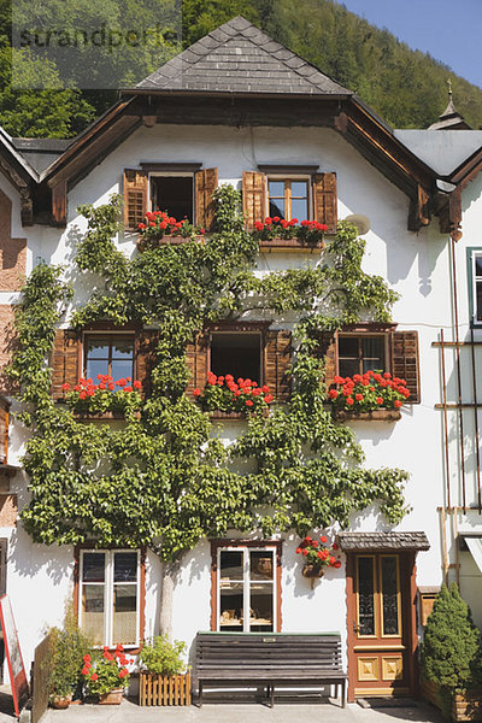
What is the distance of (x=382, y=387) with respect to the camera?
46.4 feet

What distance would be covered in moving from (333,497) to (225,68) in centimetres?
786

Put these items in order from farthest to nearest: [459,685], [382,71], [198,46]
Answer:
[382,71] → [198,46] → [459,685]

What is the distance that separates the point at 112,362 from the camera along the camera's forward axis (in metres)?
14.5

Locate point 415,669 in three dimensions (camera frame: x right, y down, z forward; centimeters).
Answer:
(287, 508, 1365)

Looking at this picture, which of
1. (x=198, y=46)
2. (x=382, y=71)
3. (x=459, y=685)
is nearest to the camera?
(x=459, y=685)

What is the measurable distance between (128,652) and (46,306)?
587cm

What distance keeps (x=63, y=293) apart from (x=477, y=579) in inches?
338

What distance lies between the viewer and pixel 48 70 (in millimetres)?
36125

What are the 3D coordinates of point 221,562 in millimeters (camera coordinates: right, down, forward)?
(-331, 3343, 13773)

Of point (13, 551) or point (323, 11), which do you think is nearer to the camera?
point (13, 551)

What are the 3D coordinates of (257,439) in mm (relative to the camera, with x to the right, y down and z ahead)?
(269, 1286, 13680)

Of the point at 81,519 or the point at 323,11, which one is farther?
the point at 323,11

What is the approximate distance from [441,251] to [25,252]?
7.41 m

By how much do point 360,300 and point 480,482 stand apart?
3.76 metres

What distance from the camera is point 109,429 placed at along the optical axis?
13.8 metres

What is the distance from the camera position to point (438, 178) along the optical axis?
1462 centimetres

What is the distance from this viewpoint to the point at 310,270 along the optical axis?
47.0 feet

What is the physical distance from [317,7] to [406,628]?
57916 millimetres

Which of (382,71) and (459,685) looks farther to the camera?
(382,71)

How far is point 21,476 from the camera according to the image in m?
13.8

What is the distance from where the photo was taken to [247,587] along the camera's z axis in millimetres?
13688

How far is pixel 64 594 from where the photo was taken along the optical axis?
533 inches
